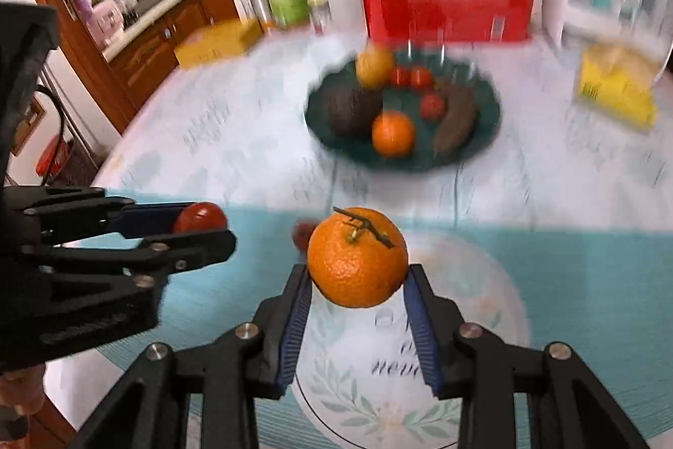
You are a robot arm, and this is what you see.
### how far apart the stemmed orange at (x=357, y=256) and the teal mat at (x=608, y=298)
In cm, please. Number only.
26.4

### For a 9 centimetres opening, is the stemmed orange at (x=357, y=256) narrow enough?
Yes.

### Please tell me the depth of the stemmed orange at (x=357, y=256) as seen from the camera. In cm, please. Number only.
11.1

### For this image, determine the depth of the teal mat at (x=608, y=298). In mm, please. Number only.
204

